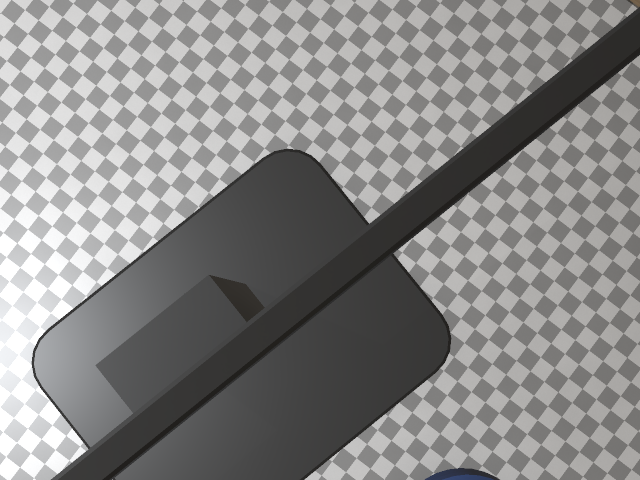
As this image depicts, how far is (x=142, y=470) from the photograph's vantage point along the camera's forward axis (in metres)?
0.707

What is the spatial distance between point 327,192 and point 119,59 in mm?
156

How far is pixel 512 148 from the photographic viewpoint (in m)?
0.256

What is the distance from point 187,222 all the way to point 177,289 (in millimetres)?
42

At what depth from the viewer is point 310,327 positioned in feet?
2.339

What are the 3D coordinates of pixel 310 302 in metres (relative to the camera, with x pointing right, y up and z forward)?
(-0.002, -0.014, 0.254)

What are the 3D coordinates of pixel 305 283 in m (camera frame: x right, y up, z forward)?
(-0.003, -0.009, 0.254)

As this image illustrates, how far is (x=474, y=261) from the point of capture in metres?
0.726

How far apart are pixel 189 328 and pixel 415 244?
305mm

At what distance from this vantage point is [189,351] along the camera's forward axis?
1.452 ft

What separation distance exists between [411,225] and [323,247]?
461mm

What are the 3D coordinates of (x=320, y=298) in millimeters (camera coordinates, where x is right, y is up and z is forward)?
(0, -13, 254)

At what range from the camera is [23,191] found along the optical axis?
0.725m

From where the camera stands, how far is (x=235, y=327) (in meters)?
0.443

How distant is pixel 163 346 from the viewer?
0.443 meters

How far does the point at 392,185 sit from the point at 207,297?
30.3cm

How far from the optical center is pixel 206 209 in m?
0.716

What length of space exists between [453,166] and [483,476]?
1.525 feet
